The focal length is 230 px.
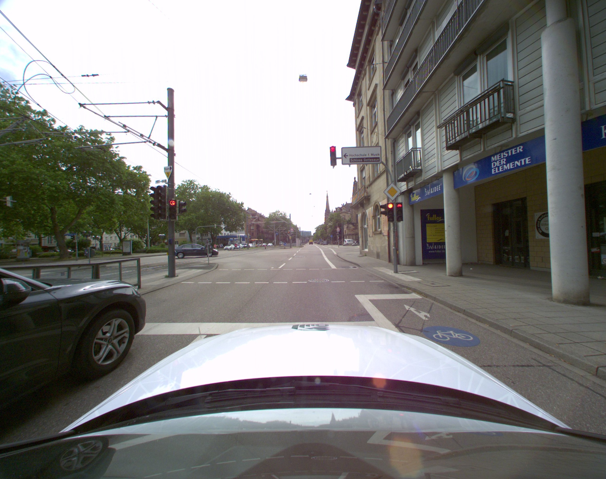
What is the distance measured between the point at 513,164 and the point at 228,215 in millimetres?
71836

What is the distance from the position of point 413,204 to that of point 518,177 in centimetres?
422

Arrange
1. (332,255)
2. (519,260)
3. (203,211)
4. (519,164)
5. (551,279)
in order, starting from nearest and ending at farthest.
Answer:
(551,279), (519,164), (519,260), (332,255), (203,211)

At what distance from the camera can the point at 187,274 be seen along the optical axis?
10.4 m

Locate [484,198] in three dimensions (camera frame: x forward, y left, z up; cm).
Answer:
(1150, -898, 198)

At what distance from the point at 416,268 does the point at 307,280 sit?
574 cm

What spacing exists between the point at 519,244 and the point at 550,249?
675 centimetres

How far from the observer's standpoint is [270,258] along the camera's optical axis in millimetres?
20712

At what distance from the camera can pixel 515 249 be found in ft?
34.7

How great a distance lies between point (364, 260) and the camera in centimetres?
1566

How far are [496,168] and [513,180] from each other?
4.84 m

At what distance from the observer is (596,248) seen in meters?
9.14

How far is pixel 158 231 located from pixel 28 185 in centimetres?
4565

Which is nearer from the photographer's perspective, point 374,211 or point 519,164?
point 519,164

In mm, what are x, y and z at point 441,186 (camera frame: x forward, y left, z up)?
(9034, -5359, 2025)

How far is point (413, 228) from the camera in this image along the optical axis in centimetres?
1206

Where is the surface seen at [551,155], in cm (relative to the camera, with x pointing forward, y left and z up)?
(479, -516, 171)

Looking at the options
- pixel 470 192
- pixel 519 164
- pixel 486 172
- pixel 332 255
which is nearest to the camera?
pixel 519 164

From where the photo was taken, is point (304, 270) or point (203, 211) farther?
point (203, 211)

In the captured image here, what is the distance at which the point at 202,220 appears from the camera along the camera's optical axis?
221 feet

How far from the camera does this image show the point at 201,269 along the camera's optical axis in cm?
1196

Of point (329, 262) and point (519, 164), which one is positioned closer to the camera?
point (519, 164)

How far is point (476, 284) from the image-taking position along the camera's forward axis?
6.72 metres
